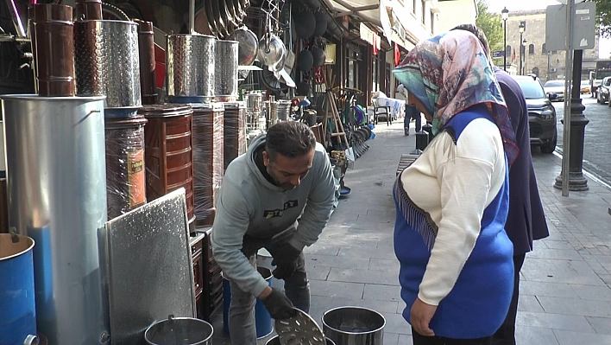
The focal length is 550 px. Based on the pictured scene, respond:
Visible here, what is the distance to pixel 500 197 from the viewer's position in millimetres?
1931

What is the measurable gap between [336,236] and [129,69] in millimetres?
3544

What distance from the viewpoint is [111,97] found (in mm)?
2795

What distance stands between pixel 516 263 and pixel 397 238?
38.8 inches

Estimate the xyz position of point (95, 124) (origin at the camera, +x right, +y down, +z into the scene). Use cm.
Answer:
(-94, -21, 244)

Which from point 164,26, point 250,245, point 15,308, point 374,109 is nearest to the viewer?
point 15,308

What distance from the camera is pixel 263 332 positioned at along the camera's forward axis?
3637 mm

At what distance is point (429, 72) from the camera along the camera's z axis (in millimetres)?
2004

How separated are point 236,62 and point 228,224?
210 centimetres

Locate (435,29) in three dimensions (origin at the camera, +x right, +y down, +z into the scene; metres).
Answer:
(7.90, -8.66, 33.38)

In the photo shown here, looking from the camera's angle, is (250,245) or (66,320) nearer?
(66,320)

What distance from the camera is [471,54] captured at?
1913mm

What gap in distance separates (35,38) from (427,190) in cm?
181

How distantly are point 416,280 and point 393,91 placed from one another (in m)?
24.1

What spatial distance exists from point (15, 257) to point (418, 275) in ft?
5.07

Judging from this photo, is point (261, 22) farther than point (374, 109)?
No

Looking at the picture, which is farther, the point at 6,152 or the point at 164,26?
the point at 164,26

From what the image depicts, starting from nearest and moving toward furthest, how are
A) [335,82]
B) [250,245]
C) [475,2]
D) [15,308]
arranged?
[15,308] → [250,245] → [335,82] → [475,2]

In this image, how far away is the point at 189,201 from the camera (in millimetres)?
3582

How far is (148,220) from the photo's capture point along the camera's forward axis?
2877 mm

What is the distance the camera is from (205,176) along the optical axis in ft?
12.6

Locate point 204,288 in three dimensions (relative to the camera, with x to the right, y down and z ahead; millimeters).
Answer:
(-687, 791, 3750)

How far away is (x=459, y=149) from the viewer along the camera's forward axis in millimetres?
1818
